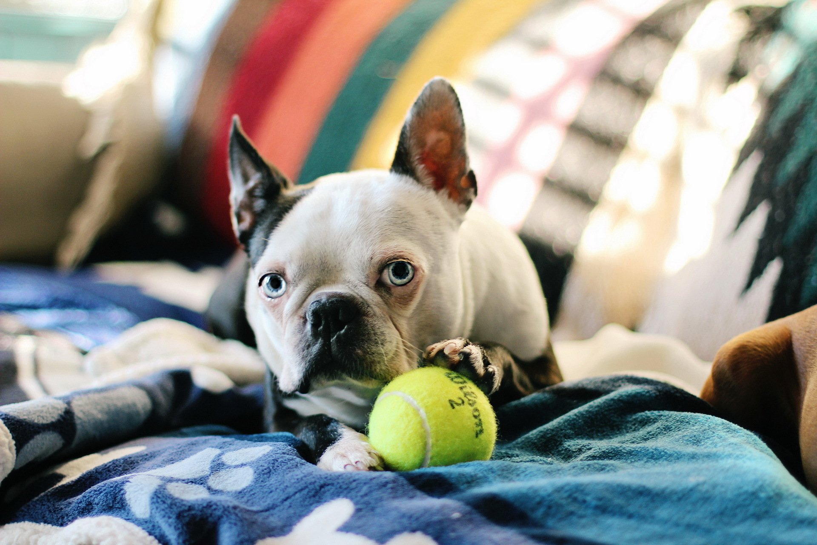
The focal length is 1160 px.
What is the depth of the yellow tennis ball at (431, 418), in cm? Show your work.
Opposite edges: (368, 423), (497, 423)
Physical size ~ 6.5 cm
Size in pixels = 497 - 368 = 129 px
Distance from the camera = focal length * physical size / size in pixels = 1160 * 6.5 / 129 = 58.4 cm
